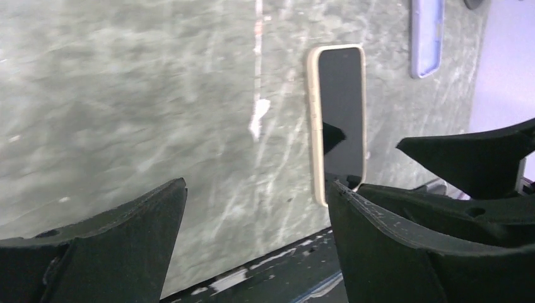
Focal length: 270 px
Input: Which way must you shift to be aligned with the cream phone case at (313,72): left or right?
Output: right
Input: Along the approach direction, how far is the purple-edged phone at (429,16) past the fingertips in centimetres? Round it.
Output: 30
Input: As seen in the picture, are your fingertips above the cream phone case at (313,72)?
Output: no
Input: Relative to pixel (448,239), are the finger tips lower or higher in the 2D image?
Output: higher
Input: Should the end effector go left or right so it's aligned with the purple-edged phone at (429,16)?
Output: right
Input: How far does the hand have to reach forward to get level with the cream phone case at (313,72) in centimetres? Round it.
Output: 13
